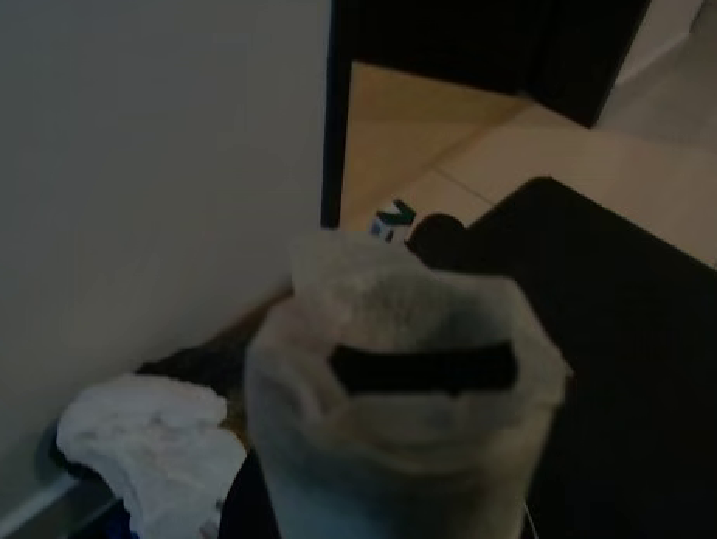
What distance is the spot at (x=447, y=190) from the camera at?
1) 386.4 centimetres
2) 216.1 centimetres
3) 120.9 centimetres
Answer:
3
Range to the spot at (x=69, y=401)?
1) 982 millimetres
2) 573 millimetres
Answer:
2
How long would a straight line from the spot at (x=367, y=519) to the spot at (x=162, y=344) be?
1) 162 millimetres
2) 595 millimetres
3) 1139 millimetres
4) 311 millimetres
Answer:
2
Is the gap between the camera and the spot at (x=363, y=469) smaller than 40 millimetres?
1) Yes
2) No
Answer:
2
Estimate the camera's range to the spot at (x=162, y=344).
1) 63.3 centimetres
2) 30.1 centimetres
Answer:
1
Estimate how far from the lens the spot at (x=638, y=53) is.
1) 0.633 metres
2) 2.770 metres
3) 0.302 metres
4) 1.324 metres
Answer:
4
